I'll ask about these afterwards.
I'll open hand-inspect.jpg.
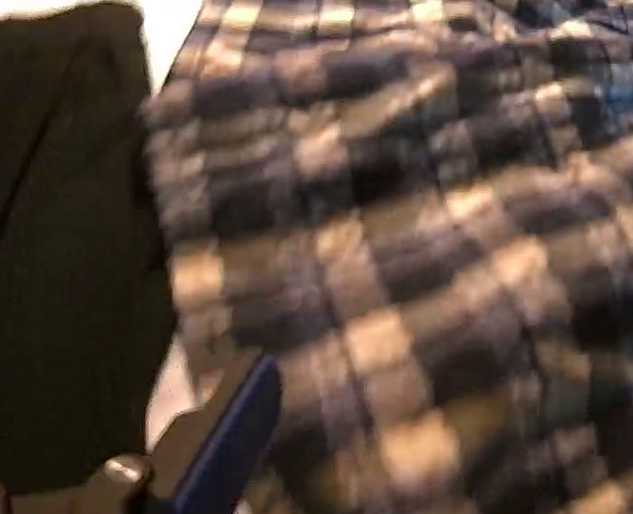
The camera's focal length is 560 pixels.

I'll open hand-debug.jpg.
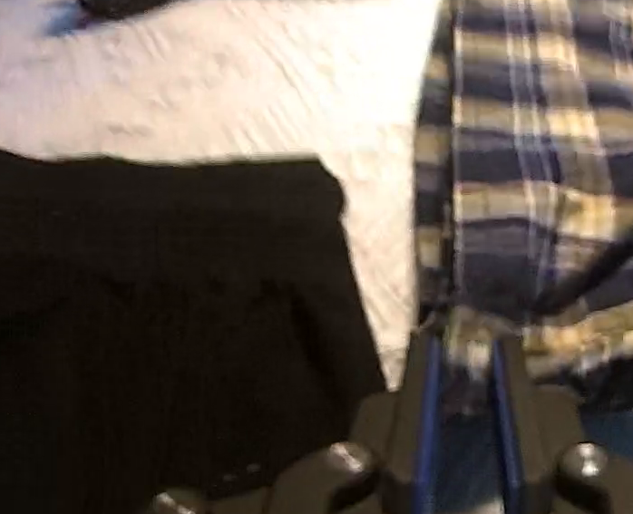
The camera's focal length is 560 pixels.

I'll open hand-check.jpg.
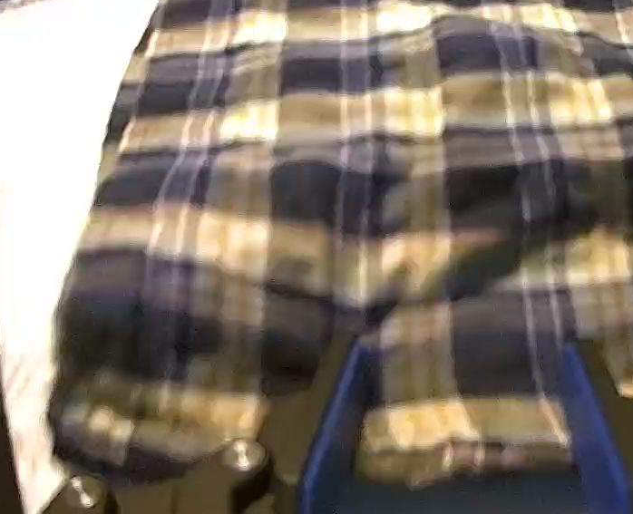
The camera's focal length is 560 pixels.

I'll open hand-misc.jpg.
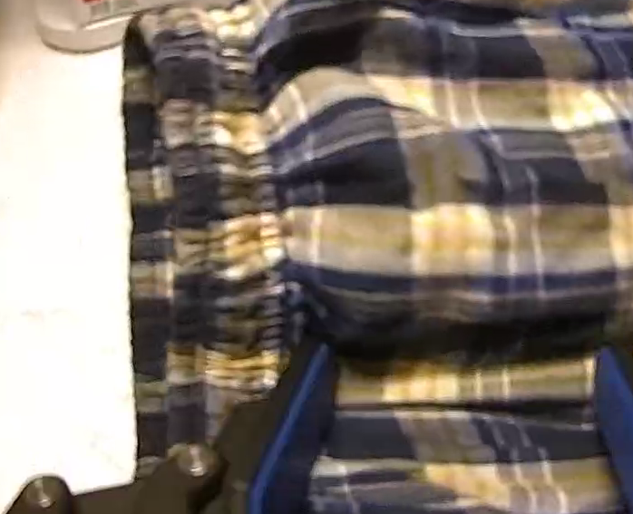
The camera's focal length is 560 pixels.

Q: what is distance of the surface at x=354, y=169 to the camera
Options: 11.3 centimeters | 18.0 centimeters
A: 11.3 centimeters
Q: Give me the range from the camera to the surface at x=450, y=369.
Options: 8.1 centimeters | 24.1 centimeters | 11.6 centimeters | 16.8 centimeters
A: 11.6 centimeters
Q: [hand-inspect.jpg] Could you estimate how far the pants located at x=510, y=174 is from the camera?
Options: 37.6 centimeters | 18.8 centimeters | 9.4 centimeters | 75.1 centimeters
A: 18.8 centimeters
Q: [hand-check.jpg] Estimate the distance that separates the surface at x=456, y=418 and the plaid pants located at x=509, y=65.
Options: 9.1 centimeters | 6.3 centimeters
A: 9.1 centimeters
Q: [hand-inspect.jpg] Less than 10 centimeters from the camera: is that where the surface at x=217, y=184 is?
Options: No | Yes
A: No
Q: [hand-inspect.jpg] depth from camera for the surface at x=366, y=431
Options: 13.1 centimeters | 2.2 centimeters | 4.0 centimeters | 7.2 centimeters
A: 13.1 centimeters
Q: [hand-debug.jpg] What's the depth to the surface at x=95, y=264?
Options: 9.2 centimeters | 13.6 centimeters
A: 13.6 centimeters
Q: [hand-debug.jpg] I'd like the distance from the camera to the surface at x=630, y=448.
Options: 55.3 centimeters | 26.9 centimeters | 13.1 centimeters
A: 13.1 centimeters
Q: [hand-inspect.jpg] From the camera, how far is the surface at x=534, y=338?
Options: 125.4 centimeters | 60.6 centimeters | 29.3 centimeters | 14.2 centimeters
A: 14.2 centimeters
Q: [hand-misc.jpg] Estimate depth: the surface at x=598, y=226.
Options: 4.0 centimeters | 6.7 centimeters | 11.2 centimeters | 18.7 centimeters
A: 11.2 centimeters
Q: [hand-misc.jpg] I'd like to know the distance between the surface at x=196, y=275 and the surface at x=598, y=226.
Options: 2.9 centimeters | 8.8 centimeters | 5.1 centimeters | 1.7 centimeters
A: 8.8 centimeters
